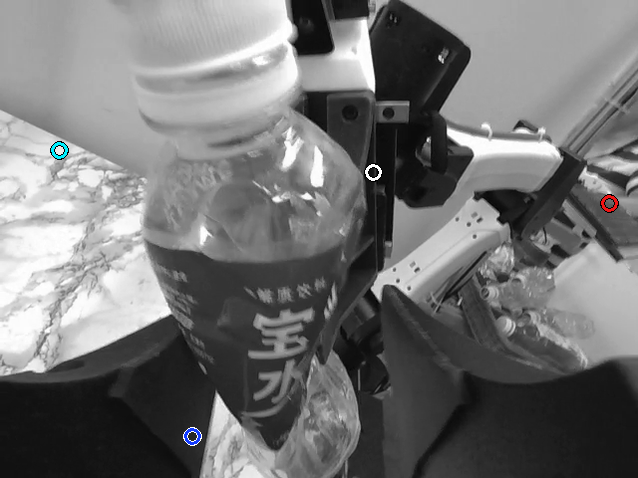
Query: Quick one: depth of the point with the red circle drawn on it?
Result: 29in
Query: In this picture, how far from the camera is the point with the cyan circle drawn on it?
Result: 27in
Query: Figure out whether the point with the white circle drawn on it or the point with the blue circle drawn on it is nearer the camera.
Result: The point with the blue circle drawn on it
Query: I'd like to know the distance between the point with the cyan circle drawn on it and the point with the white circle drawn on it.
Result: 28in
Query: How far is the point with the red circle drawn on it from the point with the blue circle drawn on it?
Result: 35in
